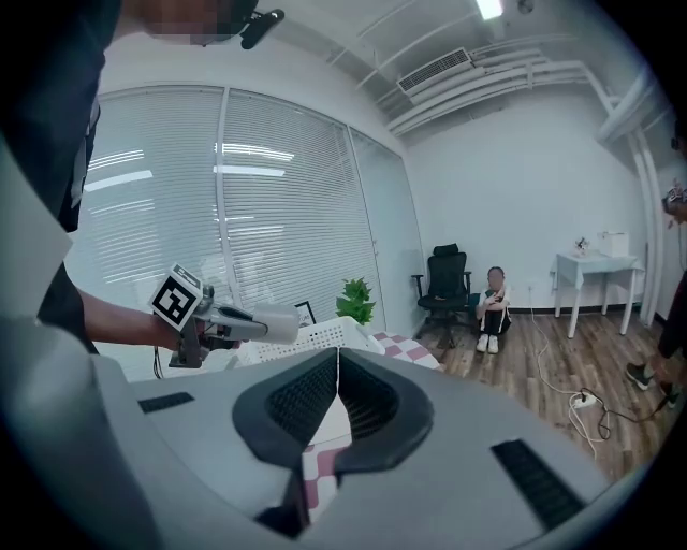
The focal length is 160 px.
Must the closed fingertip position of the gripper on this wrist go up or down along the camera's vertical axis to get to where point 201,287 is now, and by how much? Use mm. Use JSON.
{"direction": "up", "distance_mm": 27}

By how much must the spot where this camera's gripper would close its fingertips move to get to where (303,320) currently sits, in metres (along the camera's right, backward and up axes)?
(-0.202, -0.768, -0.226)

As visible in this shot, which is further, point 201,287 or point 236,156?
point 236,156

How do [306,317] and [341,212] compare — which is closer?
[306,317]

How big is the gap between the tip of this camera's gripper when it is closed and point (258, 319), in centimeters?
22.5

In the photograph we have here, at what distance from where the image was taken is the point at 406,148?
2.069 m

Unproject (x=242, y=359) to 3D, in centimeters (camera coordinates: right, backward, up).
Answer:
(-26.6, -36.7, -23.9)

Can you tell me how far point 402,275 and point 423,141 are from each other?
2.061 meters

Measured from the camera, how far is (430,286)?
1.976 metres

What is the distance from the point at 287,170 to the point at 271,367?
110.4 cm

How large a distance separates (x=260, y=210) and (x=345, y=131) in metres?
1.200

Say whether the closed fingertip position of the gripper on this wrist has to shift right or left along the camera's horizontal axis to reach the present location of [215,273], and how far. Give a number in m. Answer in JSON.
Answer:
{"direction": "left", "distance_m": 0.575}

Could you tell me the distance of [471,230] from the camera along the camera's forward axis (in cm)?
170.6

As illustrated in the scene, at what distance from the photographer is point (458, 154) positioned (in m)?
1.584

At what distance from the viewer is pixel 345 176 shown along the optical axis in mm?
1216

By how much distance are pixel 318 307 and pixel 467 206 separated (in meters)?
2.163

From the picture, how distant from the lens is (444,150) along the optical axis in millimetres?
1700

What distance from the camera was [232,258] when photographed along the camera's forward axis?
0.694 m

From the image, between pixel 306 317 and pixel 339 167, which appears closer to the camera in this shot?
pixel 306 317

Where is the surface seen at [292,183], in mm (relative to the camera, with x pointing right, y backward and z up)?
(-298, -916, 546)

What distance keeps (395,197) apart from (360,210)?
715 millimetres

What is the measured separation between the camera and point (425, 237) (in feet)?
7.019

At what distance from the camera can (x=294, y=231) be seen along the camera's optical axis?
36.21 inches

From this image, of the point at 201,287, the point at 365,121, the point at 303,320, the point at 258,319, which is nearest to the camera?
the point at 201,287

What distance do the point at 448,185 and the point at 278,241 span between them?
2238 mm

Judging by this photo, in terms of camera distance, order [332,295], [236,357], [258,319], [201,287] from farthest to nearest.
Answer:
[332,295] → [236,357] → [258,319] → [201,287]

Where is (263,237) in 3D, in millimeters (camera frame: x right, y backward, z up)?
(-405, -799, 173)
